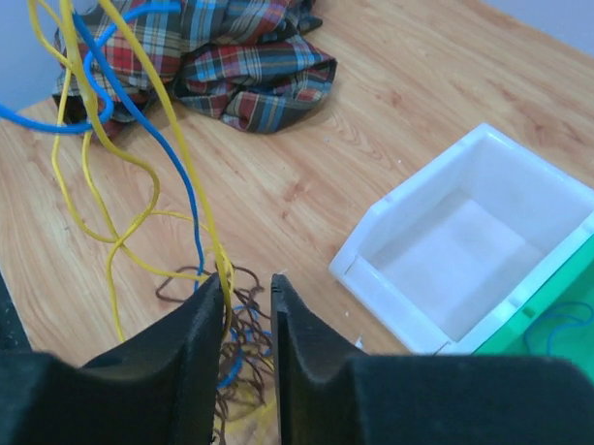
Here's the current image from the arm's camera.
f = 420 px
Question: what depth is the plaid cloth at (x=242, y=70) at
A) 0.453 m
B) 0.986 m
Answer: A) 0.453 m

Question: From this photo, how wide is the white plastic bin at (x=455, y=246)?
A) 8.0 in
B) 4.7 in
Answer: B) 4.7 in

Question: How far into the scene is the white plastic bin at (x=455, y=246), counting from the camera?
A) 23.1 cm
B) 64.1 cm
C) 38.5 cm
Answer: C) 38.5 cm

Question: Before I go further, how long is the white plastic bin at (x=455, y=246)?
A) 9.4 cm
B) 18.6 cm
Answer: B) 18.6 cm

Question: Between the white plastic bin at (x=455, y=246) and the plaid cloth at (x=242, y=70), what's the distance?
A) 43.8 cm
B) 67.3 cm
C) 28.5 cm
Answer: C) 28.5 cm

